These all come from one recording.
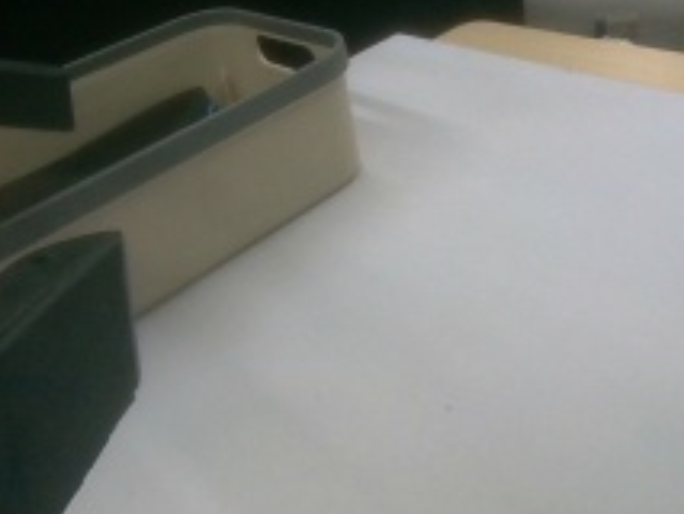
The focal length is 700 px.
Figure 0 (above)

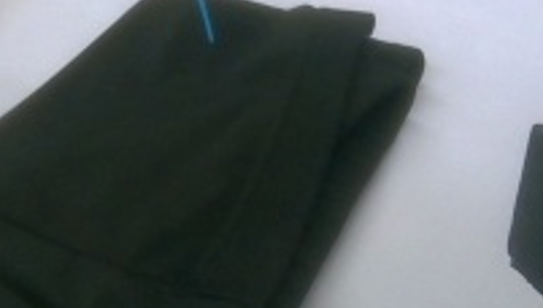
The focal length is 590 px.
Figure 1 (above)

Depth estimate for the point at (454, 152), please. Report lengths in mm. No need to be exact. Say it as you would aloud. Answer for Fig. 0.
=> four hundred fifty-nine millimetres
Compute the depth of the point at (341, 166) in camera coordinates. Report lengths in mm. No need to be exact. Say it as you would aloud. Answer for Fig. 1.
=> two hundred forty-four millimetres
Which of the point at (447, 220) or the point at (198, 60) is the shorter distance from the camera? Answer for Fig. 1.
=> the point at (447, 220)
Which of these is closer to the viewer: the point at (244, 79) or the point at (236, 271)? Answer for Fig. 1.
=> the point at (236, 271)
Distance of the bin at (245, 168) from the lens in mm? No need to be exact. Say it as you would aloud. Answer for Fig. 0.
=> three hundred ninety-seven millimetres
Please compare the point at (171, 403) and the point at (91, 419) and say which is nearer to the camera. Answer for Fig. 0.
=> the point at (91, 419)
